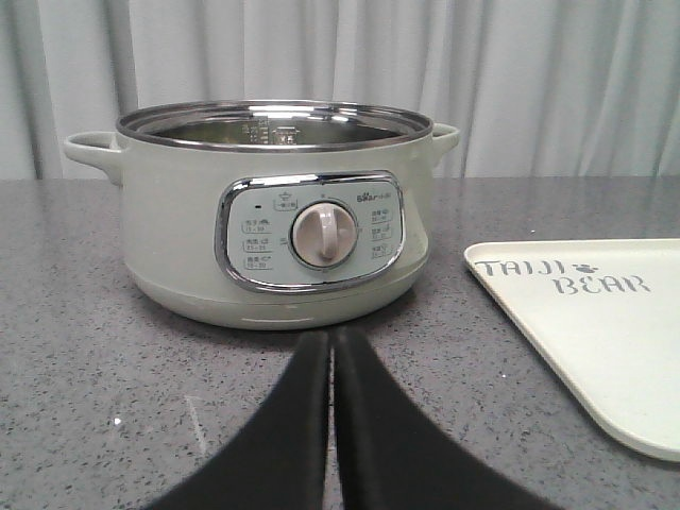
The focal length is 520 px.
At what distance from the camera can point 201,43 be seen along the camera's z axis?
712 millimetres

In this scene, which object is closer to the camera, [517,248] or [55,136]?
[517,248]

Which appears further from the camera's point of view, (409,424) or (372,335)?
(372,335)

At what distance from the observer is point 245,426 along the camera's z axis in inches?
3.15

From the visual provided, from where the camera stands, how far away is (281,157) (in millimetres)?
302

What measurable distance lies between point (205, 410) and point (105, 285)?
0.627 ft

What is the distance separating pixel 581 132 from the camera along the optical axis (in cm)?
80.1

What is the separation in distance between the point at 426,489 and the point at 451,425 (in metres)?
0.240

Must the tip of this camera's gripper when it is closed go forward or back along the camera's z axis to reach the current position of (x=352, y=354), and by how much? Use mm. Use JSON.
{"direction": "back", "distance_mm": 18}

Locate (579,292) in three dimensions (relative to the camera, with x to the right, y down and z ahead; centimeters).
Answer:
(20.1, 4.7, 42.3)

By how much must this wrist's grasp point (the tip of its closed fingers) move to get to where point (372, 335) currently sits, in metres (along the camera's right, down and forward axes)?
(0.031, 0.041, 0.246)

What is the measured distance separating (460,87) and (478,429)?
587 millimetres

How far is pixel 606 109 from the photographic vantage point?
77.8 centimetres

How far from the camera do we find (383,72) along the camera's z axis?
75.0cm

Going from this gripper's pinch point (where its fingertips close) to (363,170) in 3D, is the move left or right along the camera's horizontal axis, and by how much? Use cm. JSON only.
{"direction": "right", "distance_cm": 2.2}

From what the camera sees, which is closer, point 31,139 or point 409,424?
point 409,424

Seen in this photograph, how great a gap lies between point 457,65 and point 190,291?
1.861 ft

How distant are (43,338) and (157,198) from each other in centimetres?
13.0

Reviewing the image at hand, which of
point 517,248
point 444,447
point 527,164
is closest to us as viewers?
point 444,447

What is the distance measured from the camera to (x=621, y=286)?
1.427ft

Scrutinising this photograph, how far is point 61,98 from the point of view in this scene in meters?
0.708

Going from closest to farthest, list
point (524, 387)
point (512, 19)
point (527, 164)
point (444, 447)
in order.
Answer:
point (444, 447)
point (524, 387)
point (512, 19)
point (527, 164)

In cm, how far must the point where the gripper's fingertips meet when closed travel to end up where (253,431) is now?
4.4

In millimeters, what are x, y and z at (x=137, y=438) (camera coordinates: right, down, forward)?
(-97, 105, 271)

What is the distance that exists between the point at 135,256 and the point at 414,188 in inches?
7.69

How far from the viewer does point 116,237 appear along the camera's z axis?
536 mm

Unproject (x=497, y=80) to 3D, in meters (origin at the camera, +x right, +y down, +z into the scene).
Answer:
(0.240, -0.216, 0.747)
